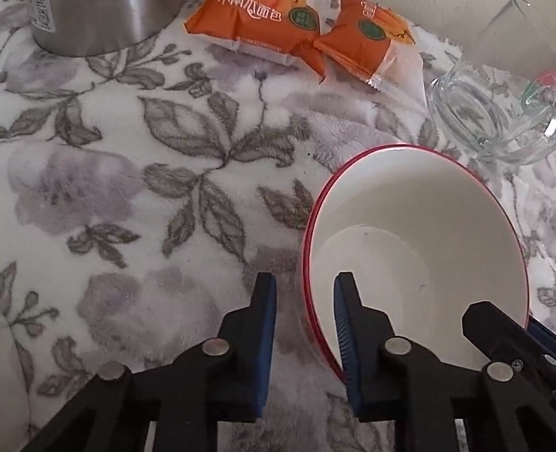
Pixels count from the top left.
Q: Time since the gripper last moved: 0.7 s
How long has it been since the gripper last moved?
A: 0.7 s
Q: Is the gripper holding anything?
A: It doesn't appear to have a firm hold on anything, though its open fingers are on either side of a rim.
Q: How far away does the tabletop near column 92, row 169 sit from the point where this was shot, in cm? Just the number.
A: 15.6
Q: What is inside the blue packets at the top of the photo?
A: The packets are orange, not blue; their contents aren't visible
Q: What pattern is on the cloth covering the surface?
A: Grey flowers and leaves
